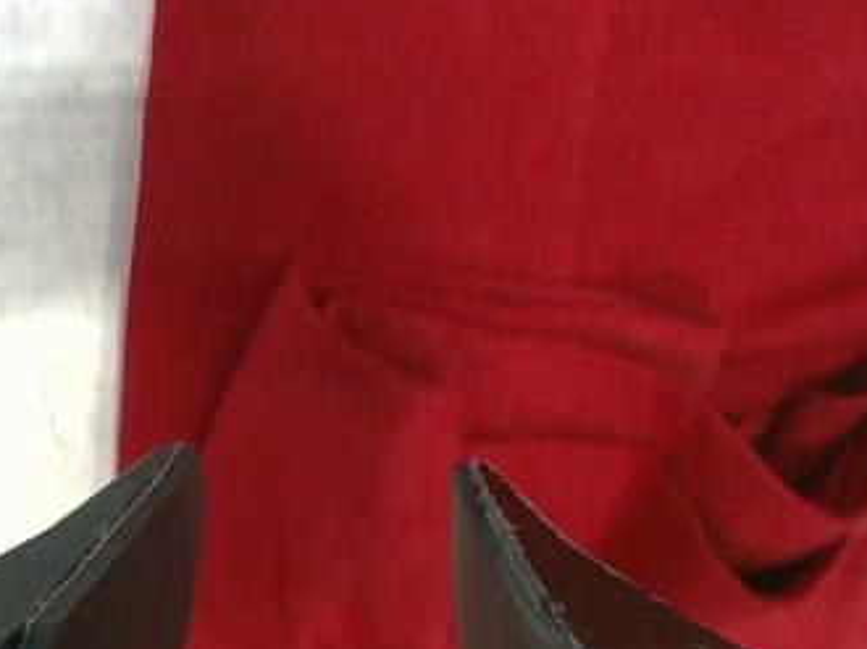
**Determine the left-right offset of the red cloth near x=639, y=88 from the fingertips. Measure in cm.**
6.1 cm right

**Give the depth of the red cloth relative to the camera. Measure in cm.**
20.8 cm

